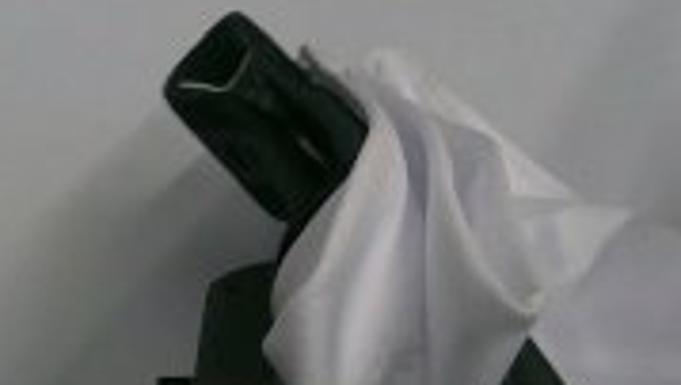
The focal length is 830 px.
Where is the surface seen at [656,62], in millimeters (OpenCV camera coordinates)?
(126, -51, 349)

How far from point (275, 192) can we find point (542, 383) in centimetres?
6.3

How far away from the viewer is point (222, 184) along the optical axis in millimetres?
247

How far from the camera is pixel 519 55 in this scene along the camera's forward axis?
33.0 centimetres

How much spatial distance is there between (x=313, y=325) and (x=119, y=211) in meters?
0.154

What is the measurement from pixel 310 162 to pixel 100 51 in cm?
17.0

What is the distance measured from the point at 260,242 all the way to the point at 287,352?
0.151 m

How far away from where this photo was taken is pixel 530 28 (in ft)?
1.129

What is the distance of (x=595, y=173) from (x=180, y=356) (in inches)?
6.37

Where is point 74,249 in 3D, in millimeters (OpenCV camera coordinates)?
(-72, 15, 217)

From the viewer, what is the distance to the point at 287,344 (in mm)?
87

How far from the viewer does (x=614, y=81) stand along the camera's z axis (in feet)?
1.090

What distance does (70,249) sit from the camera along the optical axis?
21.7 cm

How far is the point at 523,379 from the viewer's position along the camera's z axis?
0.281 ft

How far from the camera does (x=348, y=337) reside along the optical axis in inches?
3.61

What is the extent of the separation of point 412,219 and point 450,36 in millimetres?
225

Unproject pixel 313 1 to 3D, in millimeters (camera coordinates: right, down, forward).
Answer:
(-11, -71, 323)

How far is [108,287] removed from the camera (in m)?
0.211
